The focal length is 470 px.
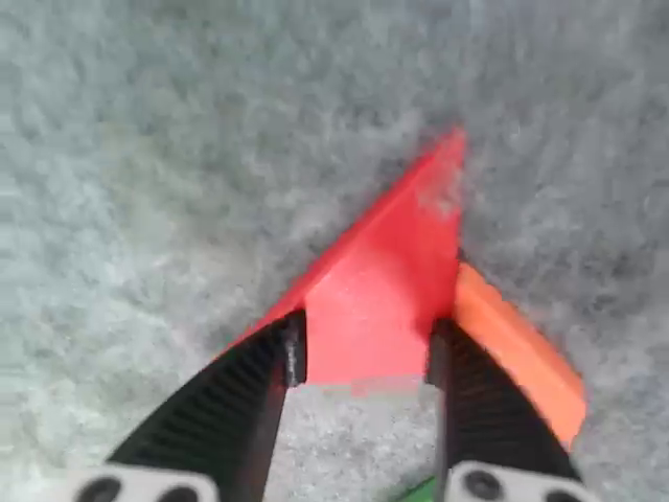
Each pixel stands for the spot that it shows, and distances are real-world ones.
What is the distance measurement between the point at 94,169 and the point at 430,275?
85 millimetres

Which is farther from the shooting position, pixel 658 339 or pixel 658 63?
pixel 658 339

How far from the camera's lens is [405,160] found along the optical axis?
109 mm

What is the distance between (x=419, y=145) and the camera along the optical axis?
0.107 metres

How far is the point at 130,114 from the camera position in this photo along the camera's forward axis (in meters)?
0.107

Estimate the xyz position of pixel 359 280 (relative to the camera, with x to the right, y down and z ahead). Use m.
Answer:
(0.007, 0.009, 0.116)

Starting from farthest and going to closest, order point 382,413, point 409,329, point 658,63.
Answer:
point 382,413, point 409,329, point 658,63

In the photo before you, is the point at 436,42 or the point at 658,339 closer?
the point at 436,42

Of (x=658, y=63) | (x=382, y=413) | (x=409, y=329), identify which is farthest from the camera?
(x=382, y=413)

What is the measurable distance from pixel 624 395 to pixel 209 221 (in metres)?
0.128

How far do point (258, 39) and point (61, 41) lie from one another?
0.138ft

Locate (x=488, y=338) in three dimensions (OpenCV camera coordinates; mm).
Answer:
(40, 24, 121)

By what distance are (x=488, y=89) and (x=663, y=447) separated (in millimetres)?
130

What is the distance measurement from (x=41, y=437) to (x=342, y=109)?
15.1cm

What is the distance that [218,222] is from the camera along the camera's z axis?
11.9cm

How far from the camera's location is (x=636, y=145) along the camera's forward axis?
0.344ft

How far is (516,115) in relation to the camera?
10.3 centimetres

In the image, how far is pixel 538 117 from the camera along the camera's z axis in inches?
4.05

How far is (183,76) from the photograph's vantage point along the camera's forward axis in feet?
0.337

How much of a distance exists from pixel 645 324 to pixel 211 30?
0.426ft

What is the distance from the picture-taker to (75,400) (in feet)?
0.501

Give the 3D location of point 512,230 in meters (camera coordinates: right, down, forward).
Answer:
(0.045, -0.004, 0.116)
